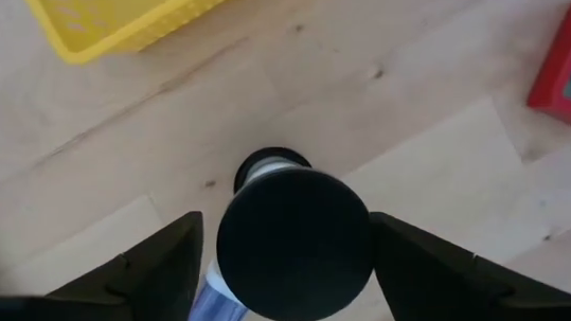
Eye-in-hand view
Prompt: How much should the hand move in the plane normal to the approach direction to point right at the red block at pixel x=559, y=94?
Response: 14.7 cm to the right; 2.9 cm up

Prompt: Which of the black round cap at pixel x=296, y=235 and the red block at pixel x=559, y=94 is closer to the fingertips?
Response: The black round cap

